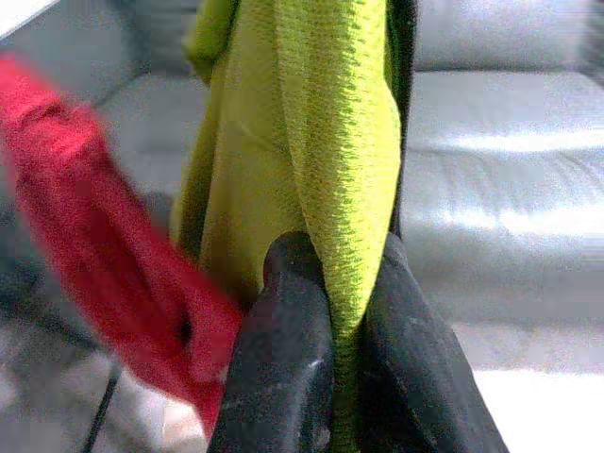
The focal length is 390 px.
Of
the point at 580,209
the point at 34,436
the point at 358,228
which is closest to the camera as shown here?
the point at 358,228

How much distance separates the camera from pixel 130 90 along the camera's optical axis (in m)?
0.854

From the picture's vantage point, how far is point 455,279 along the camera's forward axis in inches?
23.22

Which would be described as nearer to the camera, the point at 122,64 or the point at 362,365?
the point at 362,365

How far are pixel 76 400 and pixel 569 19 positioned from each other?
135.7cm

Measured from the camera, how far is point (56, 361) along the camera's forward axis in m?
0.880

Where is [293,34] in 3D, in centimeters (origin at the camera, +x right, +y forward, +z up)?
(-0.2, 6.2, 3.1)

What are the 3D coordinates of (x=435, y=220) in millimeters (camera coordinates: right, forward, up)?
(194, 566, 7)

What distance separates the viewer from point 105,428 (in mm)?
811

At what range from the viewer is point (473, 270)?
57.0 centimetres

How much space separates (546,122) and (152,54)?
2.794ft

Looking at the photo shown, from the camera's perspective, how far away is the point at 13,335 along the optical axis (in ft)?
3.009

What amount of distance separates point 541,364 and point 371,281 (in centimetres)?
96.2

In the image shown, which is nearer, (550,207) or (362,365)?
(362,365)

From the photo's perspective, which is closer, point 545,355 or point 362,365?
point 362,365

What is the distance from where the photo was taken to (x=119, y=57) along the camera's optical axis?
85.2 cm

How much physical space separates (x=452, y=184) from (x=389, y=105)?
589 mm

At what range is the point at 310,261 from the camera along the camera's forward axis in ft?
0.219

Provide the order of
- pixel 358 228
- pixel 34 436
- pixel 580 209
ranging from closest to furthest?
pixel 358 228
pixel 580 209
pixel 34 436

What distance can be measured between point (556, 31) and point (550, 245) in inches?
22.34

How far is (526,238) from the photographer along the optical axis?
55.2cm

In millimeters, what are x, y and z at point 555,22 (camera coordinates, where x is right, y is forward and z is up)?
(544, 828, 439)

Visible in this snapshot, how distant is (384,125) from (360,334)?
3.4cm
